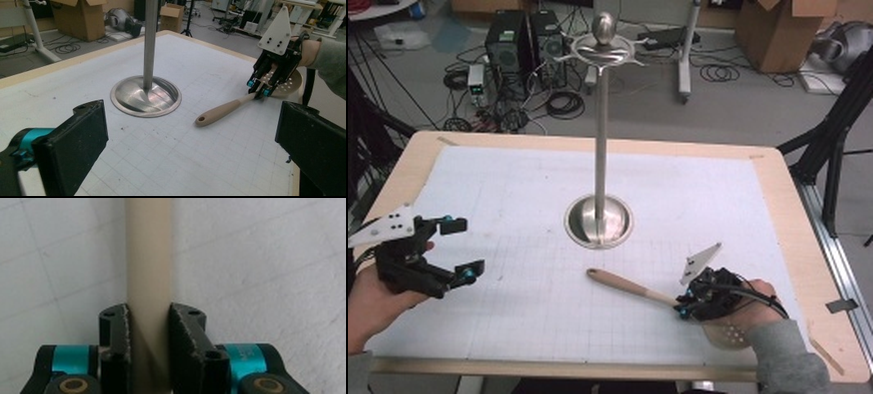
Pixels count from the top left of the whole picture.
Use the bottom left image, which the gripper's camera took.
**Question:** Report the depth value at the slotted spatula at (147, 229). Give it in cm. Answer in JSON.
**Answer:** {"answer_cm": 10.3}

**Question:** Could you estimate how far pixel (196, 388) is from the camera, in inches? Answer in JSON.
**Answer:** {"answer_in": 3.0}

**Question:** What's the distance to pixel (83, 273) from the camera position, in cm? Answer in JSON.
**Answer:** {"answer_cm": 11.5}

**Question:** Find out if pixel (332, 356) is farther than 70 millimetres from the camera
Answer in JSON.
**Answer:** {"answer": true}

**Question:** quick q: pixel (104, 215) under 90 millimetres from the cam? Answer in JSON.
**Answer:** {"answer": false}

